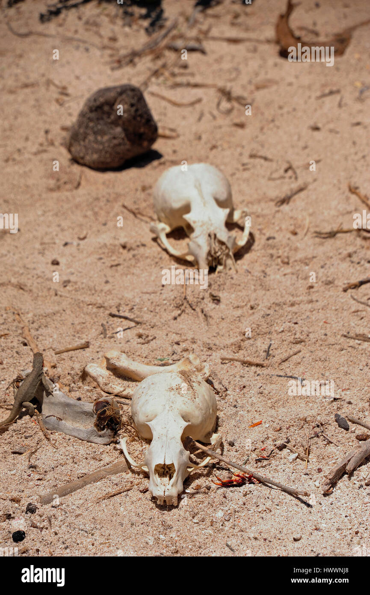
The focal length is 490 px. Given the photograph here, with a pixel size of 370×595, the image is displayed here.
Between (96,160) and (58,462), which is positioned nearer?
(58,462)

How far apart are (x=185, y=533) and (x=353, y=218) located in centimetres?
401

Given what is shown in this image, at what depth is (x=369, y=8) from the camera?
30.0 feet

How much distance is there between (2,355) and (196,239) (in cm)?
203

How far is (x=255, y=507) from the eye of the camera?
2773 millimetres

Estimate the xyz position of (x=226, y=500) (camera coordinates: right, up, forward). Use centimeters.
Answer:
(24, -116, 281)

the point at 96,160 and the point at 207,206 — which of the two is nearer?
the point at 207,206

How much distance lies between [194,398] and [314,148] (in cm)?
474

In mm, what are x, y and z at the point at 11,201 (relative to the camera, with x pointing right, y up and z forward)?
(-2178, 1199, 6160)

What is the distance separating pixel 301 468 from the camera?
9.83ft

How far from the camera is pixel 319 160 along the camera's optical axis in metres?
6.35

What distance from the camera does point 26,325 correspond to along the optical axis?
4191mm

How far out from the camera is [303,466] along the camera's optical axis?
301 cm

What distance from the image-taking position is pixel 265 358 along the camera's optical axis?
3830 mm

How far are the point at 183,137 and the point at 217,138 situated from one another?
0.52 m

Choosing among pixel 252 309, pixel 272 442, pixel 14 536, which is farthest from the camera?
pixel 252 309

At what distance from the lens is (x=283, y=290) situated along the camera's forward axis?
4.54m

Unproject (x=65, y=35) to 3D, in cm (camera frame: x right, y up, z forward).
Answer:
(-227, 497, 932)

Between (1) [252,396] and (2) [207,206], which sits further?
(2) [207,206]

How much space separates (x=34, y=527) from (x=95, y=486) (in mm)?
388

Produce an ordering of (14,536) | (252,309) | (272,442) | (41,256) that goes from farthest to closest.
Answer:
(41,256) → (252,309) → (272,442) → (14,536)

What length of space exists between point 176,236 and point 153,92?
3.87 meters

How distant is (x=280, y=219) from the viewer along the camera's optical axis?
561 centimetres
